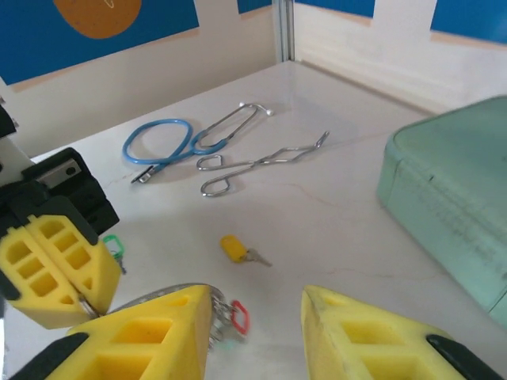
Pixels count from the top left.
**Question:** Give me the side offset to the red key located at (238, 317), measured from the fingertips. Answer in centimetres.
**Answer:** 1.7 to the left

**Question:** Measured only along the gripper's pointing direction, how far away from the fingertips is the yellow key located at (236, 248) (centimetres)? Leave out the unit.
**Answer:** 24.9

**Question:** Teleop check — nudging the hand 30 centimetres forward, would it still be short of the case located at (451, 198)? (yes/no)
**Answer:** No

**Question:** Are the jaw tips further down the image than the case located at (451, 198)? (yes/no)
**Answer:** Yes

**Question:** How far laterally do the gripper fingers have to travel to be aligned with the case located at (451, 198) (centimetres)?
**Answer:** 19.6 to the right

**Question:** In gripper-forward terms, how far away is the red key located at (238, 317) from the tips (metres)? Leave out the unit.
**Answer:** 0.168

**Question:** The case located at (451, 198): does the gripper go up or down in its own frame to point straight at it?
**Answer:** down

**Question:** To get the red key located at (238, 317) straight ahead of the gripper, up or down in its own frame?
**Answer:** down

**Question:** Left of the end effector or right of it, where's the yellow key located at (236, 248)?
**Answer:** left

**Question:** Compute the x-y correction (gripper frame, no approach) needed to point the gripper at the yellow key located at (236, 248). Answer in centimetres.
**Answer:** 2.3 to the left, 17.1 down

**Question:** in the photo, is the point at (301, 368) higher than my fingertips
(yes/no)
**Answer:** No

